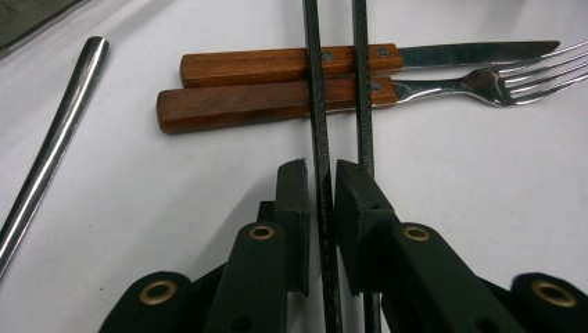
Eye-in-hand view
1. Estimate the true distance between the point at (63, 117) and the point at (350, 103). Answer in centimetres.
About 11.4 cm.
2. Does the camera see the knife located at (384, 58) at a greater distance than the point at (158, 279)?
yes
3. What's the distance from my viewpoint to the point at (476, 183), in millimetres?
126 mm from the camera.
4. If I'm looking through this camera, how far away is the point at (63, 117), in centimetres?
The camera is 11.6 cm from the point at (63, 117).
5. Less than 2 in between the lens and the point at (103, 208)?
no
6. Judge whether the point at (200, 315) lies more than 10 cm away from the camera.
no
